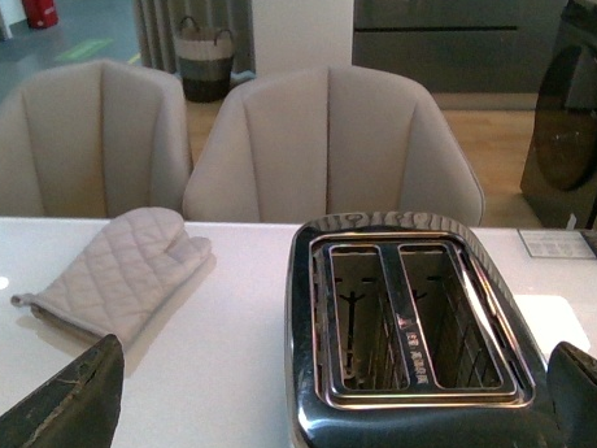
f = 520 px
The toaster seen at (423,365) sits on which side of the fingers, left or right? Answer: Right, that's it.
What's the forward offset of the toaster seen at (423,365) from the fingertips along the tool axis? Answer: 150 mm more.
